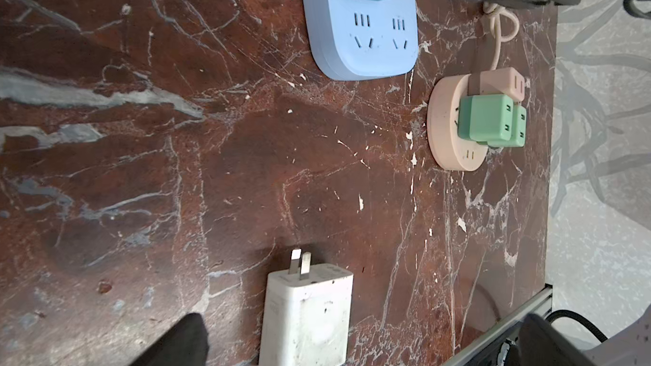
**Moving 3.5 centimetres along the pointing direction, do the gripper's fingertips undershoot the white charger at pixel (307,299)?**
yes

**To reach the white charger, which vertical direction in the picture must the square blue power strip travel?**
down

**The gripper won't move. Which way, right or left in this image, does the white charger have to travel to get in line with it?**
right

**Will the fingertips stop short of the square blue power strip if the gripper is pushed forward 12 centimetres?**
yes

